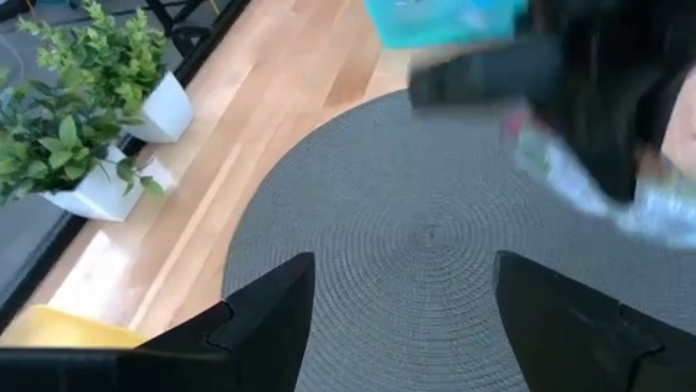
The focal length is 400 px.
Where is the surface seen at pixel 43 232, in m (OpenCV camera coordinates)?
(-0.345, 0.041, 0.453)

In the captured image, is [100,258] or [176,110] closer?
[100,258]

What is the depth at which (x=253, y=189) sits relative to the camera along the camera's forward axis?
1.365 ft

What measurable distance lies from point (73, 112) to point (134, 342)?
258 millimetres

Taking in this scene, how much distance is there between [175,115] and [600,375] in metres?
0.523

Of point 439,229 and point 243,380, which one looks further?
point 439,229

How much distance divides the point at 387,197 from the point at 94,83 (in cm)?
33.5

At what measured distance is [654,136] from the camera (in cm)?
18.7

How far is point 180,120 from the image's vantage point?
507 mm

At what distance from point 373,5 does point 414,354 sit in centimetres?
37.6

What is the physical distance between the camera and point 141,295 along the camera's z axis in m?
0.374

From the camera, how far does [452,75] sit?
0.142 metres

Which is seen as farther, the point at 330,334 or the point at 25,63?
the point at 25,63

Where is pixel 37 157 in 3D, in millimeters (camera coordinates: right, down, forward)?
(-274, -34, 353)

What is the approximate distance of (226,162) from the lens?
0.456 m

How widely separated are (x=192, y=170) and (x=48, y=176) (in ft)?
0.447

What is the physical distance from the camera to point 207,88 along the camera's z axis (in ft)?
1.868

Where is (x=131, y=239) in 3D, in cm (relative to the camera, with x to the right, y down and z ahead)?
(-23.0, 4.7, 42.5)

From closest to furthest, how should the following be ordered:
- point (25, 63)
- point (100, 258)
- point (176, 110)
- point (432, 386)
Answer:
point (432, 386) < point (100, 258) < point (176, 110) < point (25, 63)

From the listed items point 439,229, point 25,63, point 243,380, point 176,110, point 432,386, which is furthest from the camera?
point 25,63

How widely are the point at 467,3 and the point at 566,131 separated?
0.295 metres

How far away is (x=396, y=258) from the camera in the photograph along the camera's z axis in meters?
0.319

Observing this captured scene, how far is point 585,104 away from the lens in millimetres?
165
